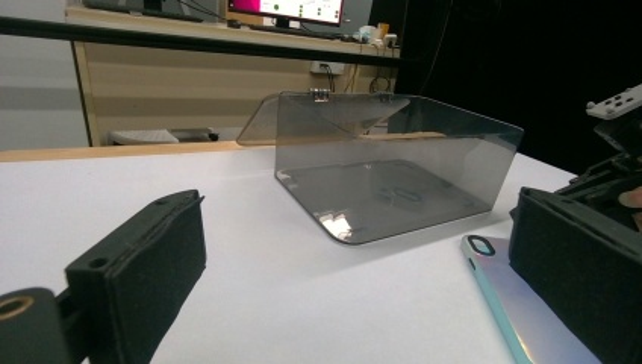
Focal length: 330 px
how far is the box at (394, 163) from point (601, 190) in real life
The distance is about 17.9 cm.
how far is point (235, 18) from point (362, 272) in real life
The distance is about 174.9 cm.
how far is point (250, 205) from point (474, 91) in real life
The distance is about 151.9 cm.
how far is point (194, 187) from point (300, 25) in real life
The distance is about 175.5 cm.
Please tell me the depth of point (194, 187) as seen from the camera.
That's 34.6 cm.
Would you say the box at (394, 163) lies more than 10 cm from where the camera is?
Yes.
